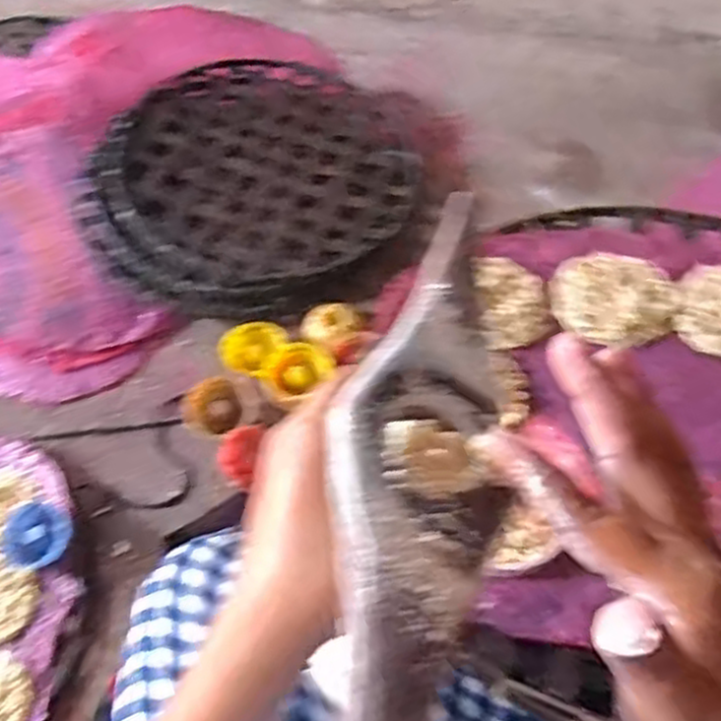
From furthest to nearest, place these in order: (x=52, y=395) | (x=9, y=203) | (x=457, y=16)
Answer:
(x=457, y=16) > (x=9, y=203) > (x=52, y=395)

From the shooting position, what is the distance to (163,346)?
816 mm

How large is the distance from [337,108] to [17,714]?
75.0 cm

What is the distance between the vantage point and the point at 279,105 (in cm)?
95.4

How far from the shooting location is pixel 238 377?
751 millimetres

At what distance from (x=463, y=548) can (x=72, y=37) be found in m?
1.065

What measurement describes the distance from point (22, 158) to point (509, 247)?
615 millimetres

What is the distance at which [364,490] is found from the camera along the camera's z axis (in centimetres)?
25.1

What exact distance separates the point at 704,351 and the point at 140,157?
64.5cm

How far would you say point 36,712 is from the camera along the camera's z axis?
605 mm

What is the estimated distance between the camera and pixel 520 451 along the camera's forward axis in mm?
268

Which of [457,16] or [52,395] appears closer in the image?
[52,395]

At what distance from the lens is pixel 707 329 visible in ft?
1.797

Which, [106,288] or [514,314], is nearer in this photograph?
[514,314]

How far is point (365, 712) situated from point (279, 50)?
1.032 meters

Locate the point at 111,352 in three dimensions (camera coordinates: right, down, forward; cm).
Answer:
(-26.8, -0.9, 80.4)

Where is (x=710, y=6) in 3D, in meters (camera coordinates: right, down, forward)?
(0.434, -0.441, 0.979)

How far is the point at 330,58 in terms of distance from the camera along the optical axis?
1104mm

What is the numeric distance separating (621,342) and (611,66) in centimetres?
67.3

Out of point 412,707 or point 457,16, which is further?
point 457,16

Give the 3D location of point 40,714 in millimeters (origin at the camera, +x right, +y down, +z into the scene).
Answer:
(-258, 285, 606)

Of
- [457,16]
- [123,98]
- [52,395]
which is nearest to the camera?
[52,395]

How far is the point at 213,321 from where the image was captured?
0.825 meters
